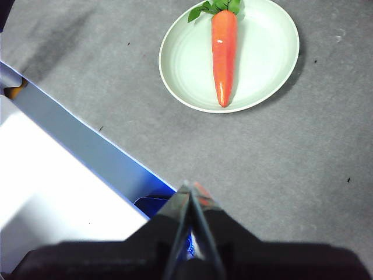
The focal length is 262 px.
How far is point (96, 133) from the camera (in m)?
0.43
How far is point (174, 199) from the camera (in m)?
0.11
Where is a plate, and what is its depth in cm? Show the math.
Pixel: (262, 64)
Opposite edges: (158, 60), (298, 53)
Size in the image = sqrt((298 - 158)^2 + (60 - 53)^2) = 140 px
True size: about 19.8 cm
Distance from the camera = focal length * true size / size in the image = 262 * 19.8 / 140 = 37.1 cm
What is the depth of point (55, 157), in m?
0.42
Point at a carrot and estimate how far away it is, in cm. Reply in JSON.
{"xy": [224, 55], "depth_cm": 36.4}
